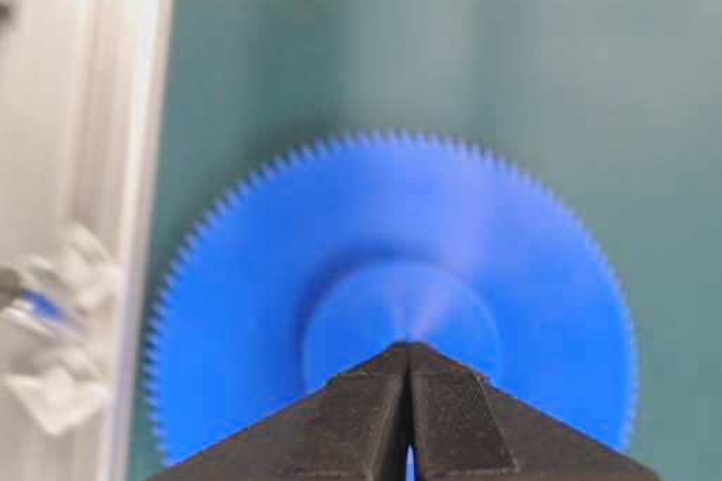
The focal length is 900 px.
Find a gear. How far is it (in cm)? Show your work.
Position in the image: (394, 231)
Edges: (160, 302), (620, 288)
Size in pixels = √((620 - 160)² + (302 - 288)²) = 460 px
Physical size ≈ 15.3 cm
Distance from the camera = focal length · physical size / size in pixels = 900 · 15.3 / 460 = 29.9 cm
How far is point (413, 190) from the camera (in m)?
0.305
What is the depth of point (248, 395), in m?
0.283
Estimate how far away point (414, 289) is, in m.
0.290
